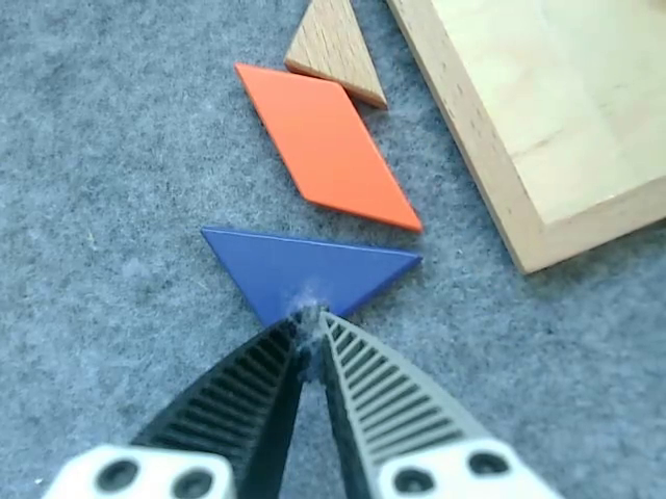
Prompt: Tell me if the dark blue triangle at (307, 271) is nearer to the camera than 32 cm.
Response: Yes

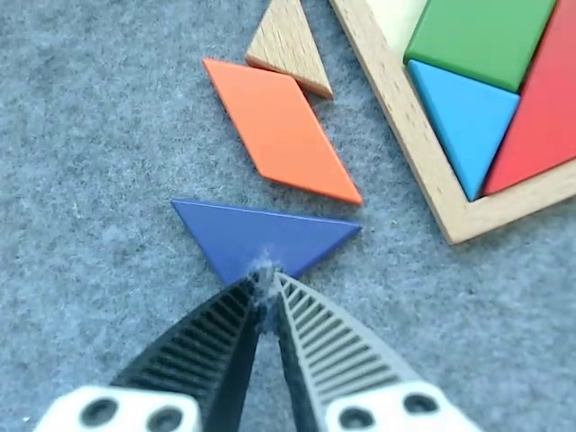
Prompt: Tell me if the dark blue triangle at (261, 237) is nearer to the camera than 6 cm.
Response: No

